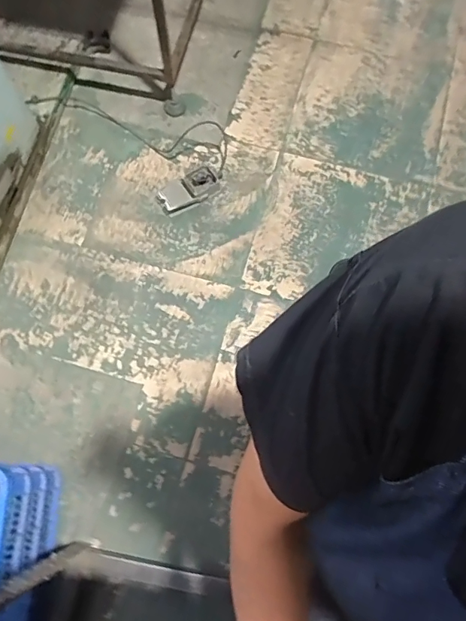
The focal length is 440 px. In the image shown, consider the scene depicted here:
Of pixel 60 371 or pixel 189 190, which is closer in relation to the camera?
pixel 60 371

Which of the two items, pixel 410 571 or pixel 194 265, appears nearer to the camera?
pixel 410 571

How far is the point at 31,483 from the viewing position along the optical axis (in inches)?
38.68

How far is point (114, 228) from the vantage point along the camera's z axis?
133.2 centimetres

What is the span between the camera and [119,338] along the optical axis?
1.234m

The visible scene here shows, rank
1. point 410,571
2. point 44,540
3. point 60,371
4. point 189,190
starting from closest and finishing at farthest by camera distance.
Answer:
point 410,571, point 44,540, point 60,371, point 189,190

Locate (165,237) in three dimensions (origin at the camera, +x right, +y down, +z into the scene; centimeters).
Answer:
(-20.4, -22.0, 132.4)

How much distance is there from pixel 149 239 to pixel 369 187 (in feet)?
2.312

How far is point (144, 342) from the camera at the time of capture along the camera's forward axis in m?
1.230

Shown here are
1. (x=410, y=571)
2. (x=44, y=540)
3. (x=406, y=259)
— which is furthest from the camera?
(x=44, y=540)

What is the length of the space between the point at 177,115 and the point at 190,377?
864mm

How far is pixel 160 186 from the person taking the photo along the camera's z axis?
1379 mm

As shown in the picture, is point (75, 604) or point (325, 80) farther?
point (325, 80)

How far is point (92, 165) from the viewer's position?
1.386 meters

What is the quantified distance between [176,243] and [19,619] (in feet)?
3.223

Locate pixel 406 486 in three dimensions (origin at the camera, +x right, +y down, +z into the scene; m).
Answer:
(0.080, 0.081, 0.200)

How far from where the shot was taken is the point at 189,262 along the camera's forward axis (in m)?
1.300

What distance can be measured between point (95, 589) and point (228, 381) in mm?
635

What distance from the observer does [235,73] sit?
148.7cm

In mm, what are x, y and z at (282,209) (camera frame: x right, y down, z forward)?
(155, -313, 1348)

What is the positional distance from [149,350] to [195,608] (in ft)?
2.091

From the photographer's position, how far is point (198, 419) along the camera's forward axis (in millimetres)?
1176

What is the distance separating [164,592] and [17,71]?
5.031 ft
